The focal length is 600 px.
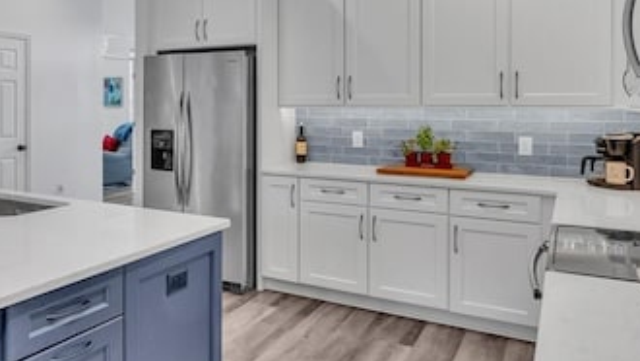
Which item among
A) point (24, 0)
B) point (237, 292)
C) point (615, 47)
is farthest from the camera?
point (24, 0)

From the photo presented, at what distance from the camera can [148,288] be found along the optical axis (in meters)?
1.94

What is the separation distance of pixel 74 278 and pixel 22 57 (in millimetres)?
4531

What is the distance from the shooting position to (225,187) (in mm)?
4048

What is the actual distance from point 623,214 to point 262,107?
2.18 metres

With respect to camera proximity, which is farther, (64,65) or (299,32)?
(64,65)

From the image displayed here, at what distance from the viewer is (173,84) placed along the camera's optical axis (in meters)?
4.10

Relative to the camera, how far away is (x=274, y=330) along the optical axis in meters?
3.55

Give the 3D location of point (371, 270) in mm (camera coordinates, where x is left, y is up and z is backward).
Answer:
(-286, -541, -3889)

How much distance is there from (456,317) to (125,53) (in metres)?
6.49

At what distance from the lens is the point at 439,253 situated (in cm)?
373

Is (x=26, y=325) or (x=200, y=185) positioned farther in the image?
(x=200, y=185)

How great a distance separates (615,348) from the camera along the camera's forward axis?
3.95 feet

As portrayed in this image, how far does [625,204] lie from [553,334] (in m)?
1.85

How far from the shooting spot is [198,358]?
2.25m

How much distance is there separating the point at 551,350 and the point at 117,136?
801 cm

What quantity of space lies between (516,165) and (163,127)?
7.64 ft

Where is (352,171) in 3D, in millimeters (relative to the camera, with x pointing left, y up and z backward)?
(-188, 67, -4067)

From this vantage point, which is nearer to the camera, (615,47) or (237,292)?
(615,47)

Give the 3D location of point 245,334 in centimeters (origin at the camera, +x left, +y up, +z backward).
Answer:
(44, -86, -345)

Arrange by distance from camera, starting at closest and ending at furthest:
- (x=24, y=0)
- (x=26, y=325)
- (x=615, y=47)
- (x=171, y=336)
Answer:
(x=26, y=325), (x=171, y=336), (x=615, y=47), (x=24, y=0)

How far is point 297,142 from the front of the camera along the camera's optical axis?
14.3ft

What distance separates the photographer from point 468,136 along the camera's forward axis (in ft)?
13.6
